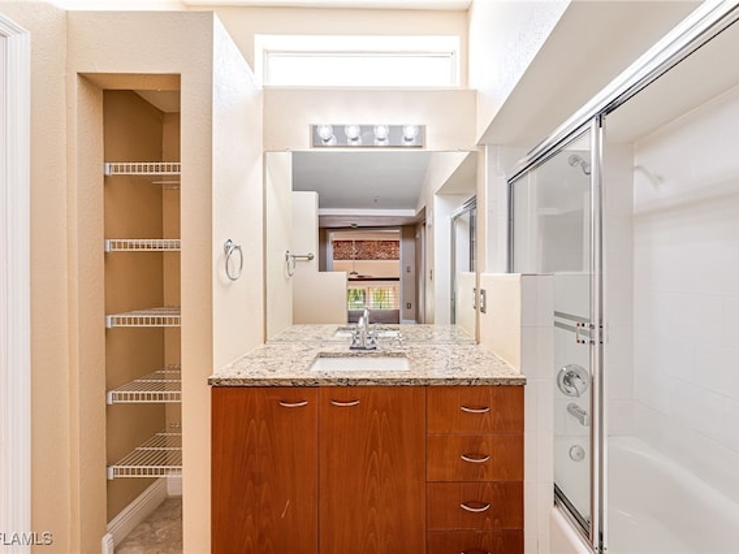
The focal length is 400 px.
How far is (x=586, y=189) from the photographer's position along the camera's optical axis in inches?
62.4

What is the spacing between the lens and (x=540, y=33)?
1244 millimetres

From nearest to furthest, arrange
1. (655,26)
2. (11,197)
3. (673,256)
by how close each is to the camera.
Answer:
(655,26) < (11,197) < (673,256)

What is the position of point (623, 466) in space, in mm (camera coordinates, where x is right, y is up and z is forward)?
(1396, -1038, 2163)

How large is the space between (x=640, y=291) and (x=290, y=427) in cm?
205

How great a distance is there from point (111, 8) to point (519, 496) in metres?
2.94

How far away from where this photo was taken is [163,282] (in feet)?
7.47

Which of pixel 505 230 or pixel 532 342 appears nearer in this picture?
pixel 532 342

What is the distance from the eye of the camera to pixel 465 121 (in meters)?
2.21

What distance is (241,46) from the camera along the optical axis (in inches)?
88.6

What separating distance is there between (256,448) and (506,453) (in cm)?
98

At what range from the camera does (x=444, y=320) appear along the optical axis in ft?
7.57

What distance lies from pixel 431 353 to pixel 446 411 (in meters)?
0.47

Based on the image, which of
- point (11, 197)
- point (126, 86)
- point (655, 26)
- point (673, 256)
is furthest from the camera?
point (673, 256)

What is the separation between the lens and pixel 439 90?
7.18 ft

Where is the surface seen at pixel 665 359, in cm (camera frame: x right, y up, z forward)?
(157, -44, 209)

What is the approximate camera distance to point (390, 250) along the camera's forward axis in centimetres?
234

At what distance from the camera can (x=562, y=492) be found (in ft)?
5.19

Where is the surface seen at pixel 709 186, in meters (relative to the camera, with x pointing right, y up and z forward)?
(1.58, 0.42, 1.82)

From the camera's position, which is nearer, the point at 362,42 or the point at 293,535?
the point at 293,535

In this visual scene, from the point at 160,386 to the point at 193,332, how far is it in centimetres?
70

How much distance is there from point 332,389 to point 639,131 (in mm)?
2104
